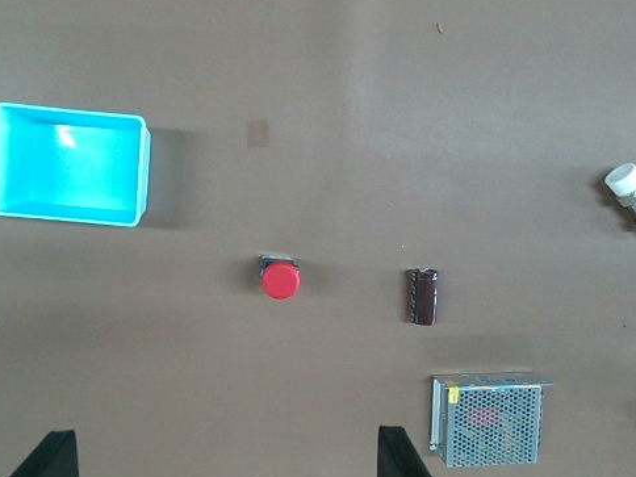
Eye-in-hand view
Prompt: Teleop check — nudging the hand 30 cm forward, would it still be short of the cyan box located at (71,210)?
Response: yes

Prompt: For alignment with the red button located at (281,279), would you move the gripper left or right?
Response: right

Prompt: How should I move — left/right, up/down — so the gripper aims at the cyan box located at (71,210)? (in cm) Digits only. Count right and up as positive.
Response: [-19.4, 6.9]

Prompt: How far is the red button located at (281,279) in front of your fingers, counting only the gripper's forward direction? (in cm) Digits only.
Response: 35.2

